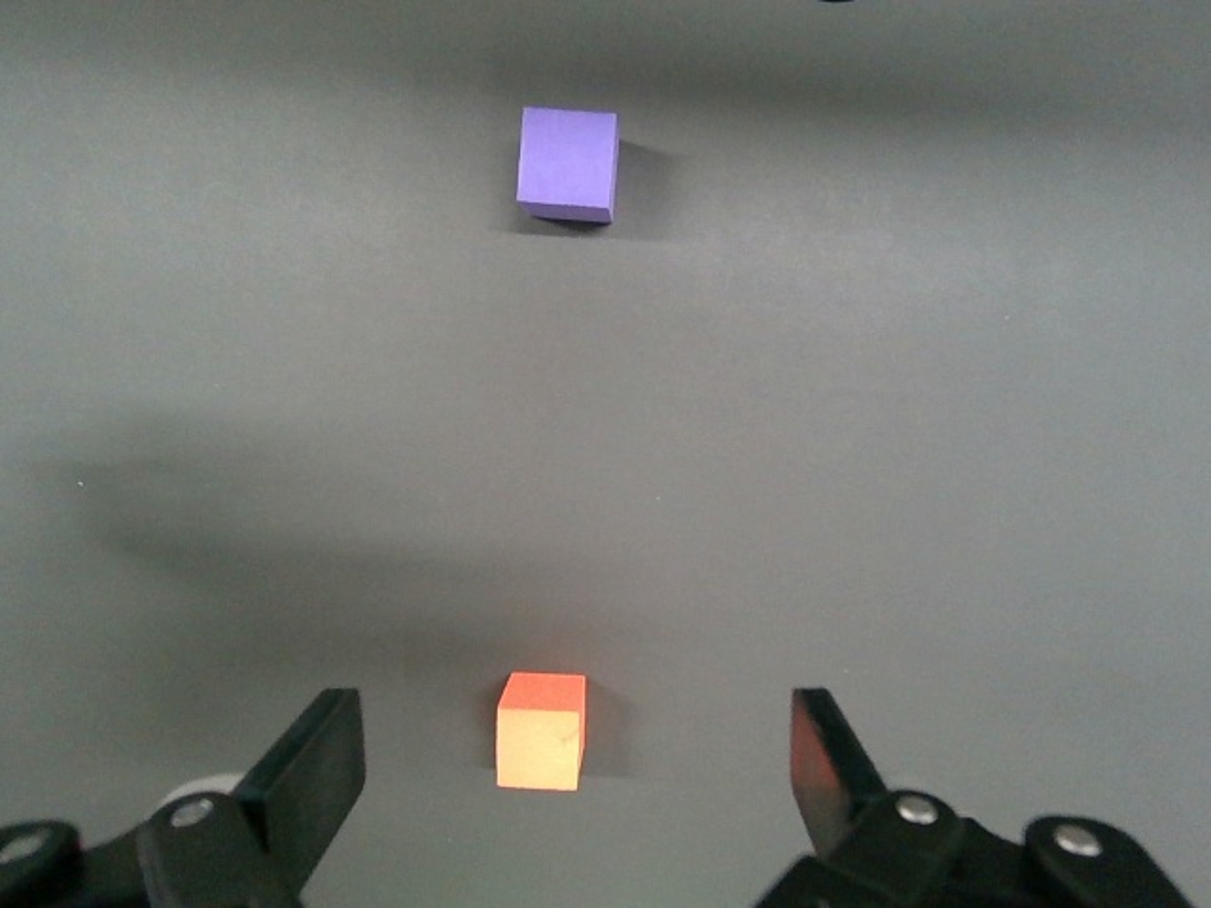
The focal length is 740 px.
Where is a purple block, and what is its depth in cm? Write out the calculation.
Location: (570, 146)
Opposite edges: (564, 218), (571, 111)
Span in the image = √((571 - 564)² + (218 - 111)²) = 107 px
Real span ≈ 6.8 cm
Distance = focal length × real span / span in the image = 740 × 6.8 / 107 = 47.0 cm
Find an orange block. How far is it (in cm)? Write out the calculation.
Location: (540, 710)
Opposite edges: (537, 787), (544, 674)
Span in the image = √((544 - 537)² + (787 - 674)²) = 113 px
Real span ≈ 8.2 cm
Distance = focal length × real span / span in the image = 740 × 8.2 / 113 = 53.7 cm
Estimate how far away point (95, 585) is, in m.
0.593
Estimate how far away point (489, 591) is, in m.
0.579
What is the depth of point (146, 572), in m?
0.589
